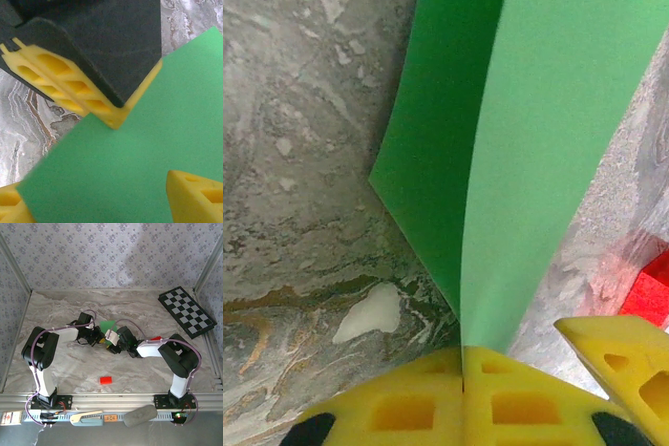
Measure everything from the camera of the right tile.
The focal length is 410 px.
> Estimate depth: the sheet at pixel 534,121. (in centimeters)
It's 7.1 centimeters away.
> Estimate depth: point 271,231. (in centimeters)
It's 7.3 centimeters away.
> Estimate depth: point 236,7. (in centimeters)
It's 5.2 centimeters away.
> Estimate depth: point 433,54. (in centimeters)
It's 6.5 centimeters away.
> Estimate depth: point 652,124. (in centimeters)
It's 17.3 centimeters away.
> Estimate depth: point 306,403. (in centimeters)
It's 10.6 centimeters away.
